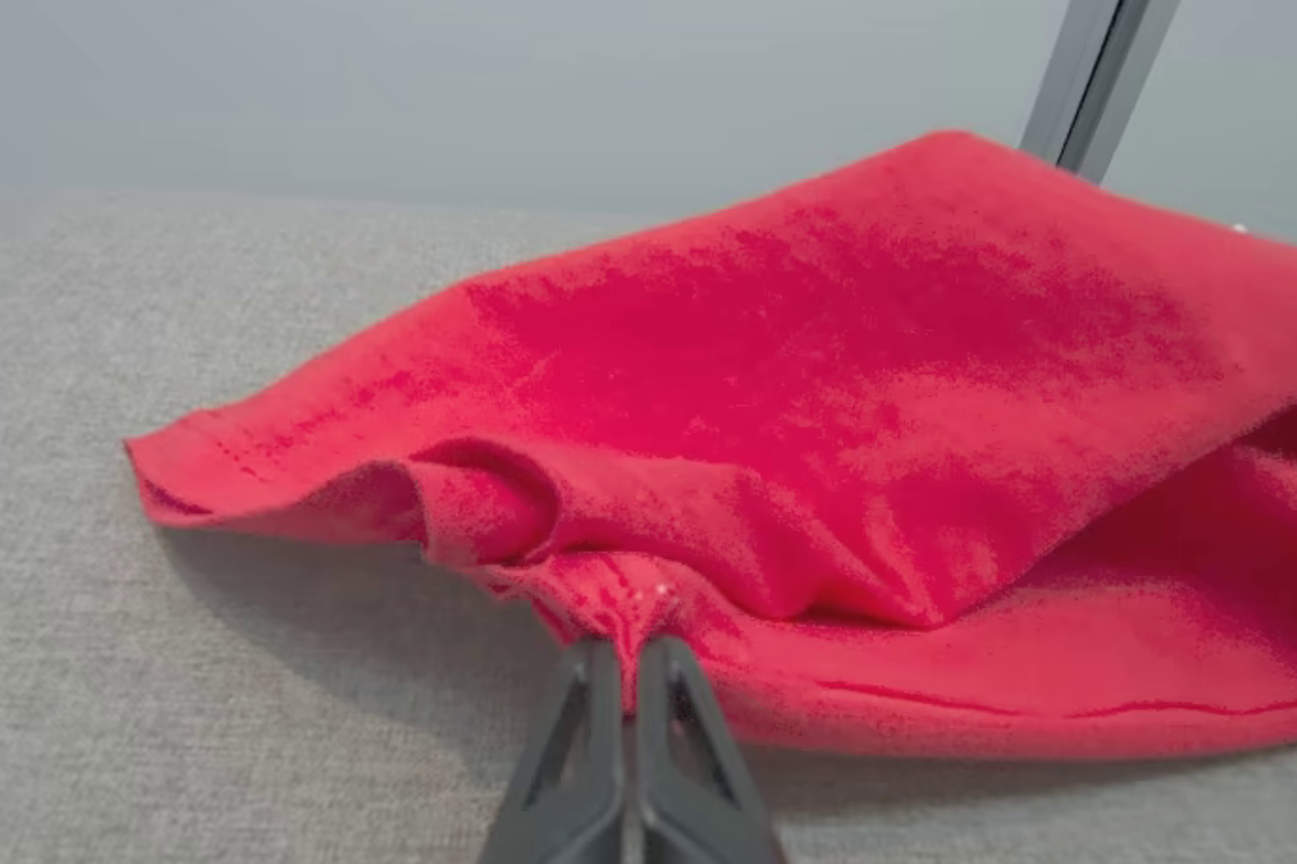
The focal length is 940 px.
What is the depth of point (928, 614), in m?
0.15
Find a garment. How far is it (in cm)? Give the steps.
Position in the image: (1066, 477)
Edge pixels: (979, 753), (1060, 171)
Size in pixels = sqrt((1060 - 979)**2 + (753 - 171)**2) = 588 px
Physical size ~ 9.1 cm
Depth = focal length * physical size / size in pixels = 940 * 9.1 / 588 = 14.5 cm
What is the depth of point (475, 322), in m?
0.17
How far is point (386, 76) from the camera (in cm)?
52.3
